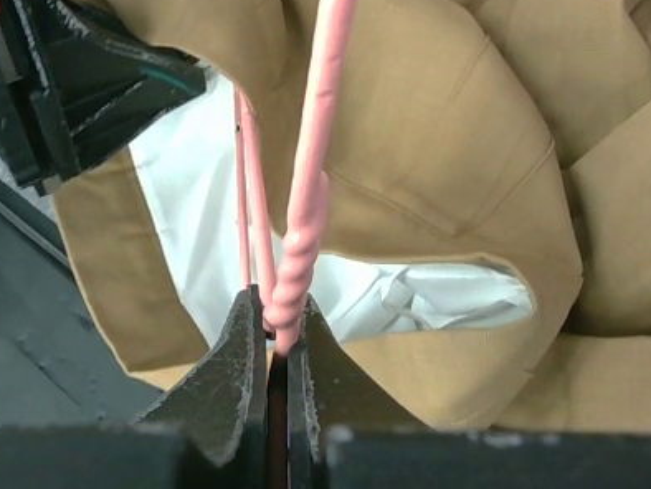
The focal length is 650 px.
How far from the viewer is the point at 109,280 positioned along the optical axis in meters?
0.294

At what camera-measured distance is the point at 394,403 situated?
0.086m

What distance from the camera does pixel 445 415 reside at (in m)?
0.216

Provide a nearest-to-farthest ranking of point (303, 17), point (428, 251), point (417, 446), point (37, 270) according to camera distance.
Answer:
1. point (417, 446)
2. point (428, 251)
3. point (303, 17)
4. point (37, 270)

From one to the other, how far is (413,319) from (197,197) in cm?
12.4

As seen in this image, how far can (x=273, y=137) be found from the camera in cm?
28.5

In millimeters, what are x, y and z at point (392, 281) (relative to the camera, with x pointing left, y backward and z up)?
(-26, -253, -14)

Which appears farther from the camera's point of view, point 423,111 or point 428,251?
point 423,111

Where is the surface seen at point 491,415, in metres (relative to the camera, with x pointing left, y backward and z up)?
(-0.056, -0.226, -0.058)

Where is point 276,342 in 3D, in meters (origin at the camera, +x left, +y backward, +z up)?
(0.008, -0.110, -0.017)

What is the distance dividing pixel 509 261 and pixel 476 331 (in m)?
0.025

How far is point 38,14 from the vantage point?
8.62 inches

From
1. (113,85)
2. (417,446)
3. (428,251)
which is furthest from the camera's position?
(113,85)

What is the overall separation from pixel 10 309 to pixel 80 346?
0.066 metres

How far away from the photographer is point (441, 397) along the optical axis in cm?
21.5

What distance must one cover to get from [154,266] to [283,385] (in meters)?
0.225

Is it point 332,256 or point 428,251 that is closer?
point 428,251

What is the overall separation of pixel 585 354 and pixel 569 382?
0.013 m

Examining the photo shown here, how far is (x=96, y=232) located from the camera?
0.312 meters

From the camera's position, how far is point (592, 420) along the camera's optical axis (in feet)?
0.821

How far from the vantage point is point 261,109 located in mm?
277

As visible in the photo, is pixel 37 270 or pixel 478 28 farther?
pixel 37 270

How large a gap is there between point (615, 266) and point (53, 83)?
0.227 meters
